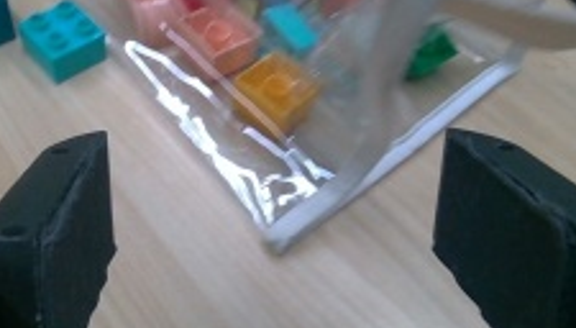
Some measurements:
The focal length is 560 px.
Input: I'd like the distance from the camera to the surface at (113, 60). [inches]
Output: 11.2 inches
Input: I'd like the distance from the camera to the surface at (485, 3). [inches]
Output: 5.5 inches
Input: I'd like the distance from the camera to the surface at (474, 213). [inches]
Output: 3.6 inches
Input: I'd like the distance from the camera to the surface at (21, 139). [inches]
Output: 9.7 inches
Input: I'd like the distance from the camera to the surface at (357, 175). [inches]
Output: 9.4 inches
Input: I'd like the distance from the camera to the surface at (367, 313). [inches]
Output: 9.5 inches
